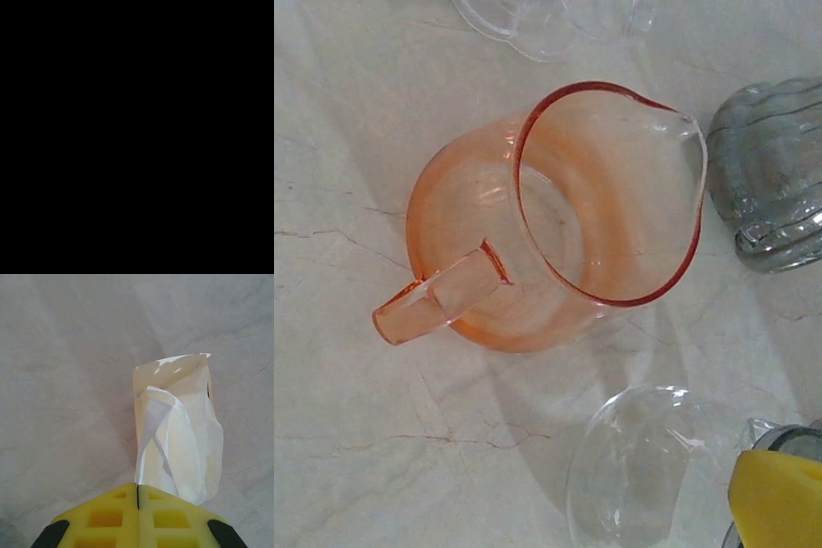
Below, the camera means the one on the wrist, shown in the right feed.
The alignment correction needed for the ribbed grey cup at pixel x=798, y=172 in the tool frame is 6.1 inches to the right and 0.9 inches up.
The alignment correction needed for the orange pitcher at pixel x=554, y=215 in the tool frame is 1.4 inches to the right and 0.0 inches up.
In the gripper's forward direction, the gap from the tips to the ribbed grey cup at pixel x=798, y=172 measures 6.8 inches.
